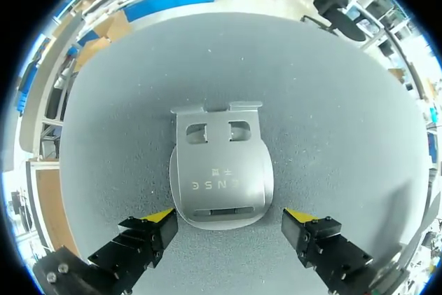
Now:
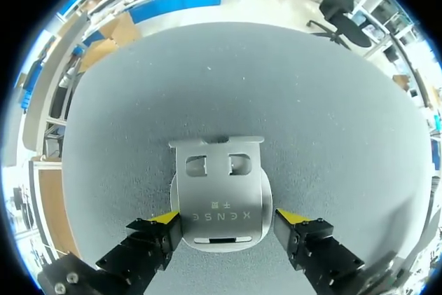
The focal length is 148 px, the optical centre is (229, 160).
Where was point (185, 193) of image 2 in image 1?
[186, 161]
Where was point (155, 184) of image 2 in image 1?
[156, 160]
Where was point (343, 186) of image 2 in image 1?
[344, 160]
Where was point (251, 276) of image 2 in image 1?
[256, 257]
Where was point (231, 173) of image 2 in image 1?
[231, 139]
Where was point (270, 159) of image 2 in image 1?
[269, 130]
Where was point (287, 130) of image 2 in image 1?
[284, 103]
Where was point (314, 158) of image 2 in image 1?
[313, 130]
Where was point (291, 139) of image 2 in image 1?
[288, 112]
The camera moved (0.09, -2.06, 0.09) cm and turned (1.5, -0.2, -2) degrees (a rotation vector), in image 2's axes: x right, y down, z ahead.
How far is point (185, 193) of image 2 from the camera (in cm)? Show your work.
Match in image 1: (186, 161)
Lens distortion: small
Without the rotation = (186, 161) rotated by (-1.5, 0.2, 2) degrees = (186, 163)
Shift in y = 163 - 193 = -30 px
Pixels from centre = 163 - 160 = 3 px
Depth = (focal length · move down - pixels from centre · move ahead) / shift = (148 · (-2.06) - 3 · 0.09) / (-30) = (-304.88 - 0.27) / (-30) = -305.15 / (-30) = 10.2 cm
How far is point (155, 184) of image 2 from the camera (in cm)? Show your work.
Match in image 1: (156, 160)
Lens distortion: too large to triangulate
Depth by eye ≈ 11.8 cm
